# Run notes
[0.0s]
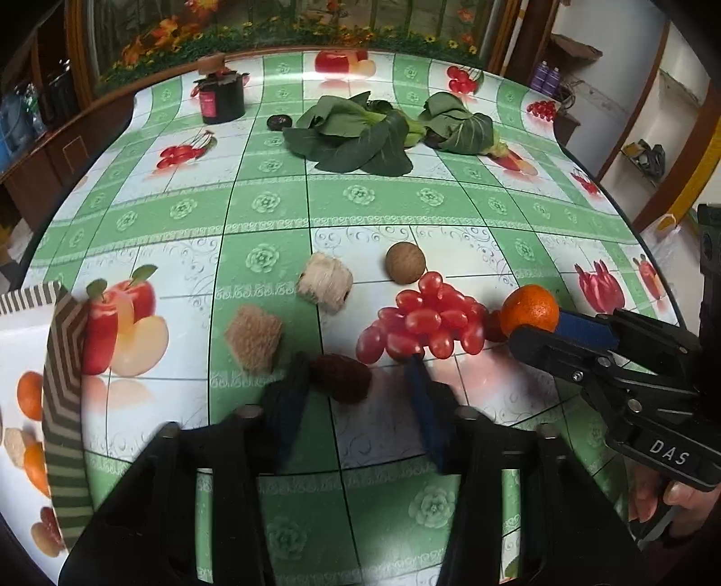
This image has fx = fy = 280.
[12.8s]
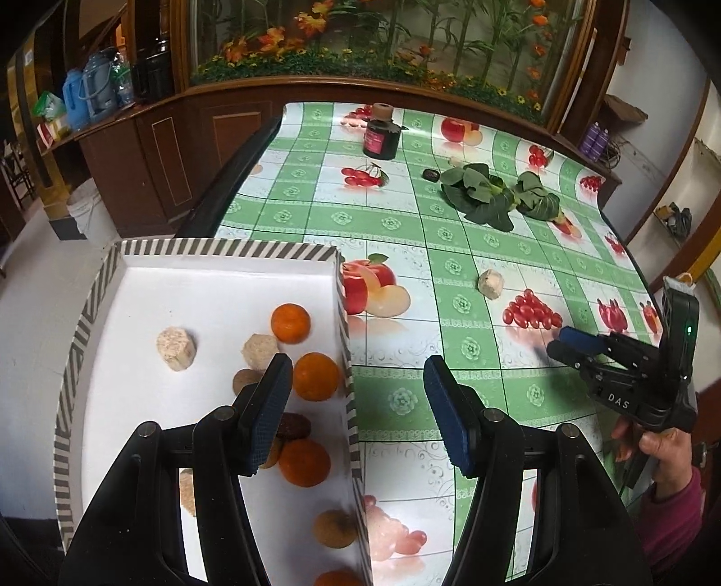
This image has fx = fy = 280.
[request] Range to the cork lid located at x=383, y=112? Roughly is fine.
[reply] 36 cm.
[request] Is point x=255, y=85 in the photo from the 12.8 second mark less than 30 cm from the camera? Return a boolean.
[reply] False
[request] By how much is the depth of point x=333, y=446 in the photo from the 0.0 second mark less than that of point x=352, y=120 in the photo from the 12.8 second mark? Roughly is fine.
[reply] 35 cm.
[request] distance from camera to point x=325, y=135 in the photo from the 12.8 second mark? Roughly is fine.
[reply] 46 cm.
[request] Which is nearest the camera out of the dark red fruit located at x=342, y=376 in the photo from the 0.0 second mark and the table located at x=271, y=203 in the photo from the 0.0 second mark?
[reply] The dark red fruit.
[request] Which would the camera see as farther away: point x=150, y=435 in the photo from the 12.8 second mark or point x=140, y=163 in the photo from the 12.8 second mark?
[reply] Point x=140, y=163 in the photo from the 12.8 second mark.
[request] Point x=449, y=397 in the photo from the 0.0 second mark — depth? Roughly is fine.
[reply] 9 cm.
